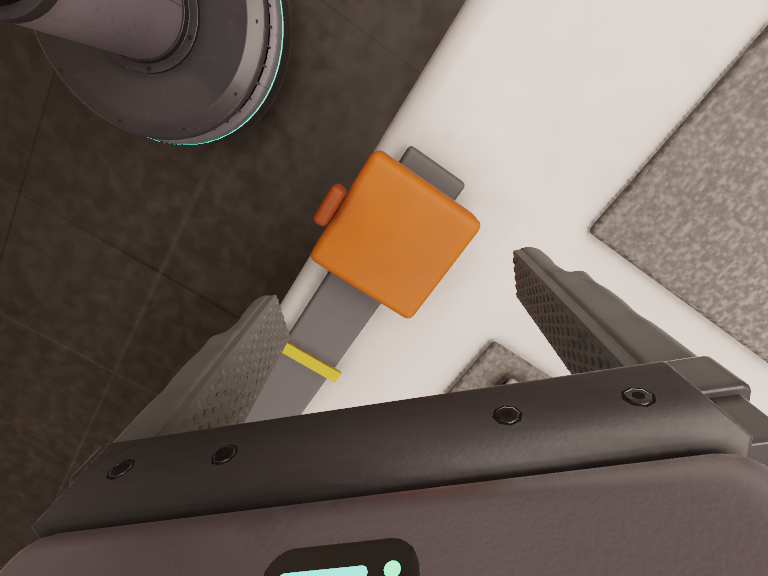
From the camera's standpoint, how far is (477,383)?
30.7 cm

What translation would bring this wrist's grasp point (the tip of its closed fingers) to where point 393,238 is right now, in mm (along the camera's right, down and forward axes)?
(0, -33, 44)

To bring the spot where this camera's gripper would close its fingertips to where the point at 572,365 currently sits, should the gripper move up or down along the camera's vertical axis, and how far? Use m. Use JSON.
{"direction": "down", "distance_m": 0.020}

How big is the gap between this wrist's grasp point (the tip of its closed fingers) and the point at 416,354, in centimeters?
13.7

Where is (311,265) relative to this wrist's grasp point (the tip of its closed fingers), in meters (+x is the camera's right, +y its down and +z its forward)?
(-0.060, -0.021, 0.110)

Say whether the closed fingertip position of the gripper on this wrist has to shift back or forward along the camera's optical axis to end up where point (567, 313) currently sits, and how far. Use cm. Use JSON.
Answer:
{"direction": "back", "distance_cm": 6.7}

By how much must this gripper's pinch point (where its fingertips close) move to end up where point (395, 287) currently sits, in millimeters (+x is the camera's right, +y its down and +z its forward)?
(2, -4, 55)

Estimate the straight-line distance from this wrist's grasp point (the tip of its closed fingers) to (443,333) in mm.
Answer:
129

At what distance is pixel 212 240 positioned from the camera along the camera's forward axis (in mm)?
1062

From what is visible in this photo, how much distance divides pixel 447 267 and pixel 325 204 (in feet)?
0.264

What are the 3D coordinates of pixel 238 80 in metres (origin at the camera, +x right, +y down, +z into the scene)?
(-0.250, -0.357, 0.676)

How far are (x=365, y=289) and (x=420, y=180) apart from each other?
7.2 cm

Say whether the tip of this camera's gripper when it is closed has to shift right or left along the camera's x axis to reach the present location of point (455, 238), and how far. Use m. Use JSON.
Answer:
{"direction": "right", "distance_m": 0.036}

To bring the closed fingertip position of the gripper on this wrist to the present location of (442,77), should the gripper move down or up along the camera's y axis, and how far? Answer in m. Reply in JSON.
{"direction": "up", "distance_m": 0.133}

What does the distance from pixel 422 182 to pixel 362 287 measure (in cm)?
7.2

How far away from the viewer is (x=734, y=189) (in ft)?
0.816

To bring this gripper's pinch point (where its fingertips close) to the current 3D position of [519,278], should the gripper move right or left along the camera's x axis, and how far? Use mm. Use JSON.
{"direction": "right", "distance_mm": 54}

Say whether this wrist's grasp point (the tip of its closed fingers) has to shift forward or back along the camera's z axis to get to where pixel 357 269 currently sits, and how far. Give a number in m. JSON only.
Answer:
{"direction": "forward", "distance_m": 0.052}

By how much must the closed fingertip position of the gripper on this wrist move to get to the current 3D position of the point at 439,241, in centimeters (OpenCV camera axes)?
(2.7, -3.1, 4.4)

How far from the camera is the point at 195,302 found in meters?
1.132
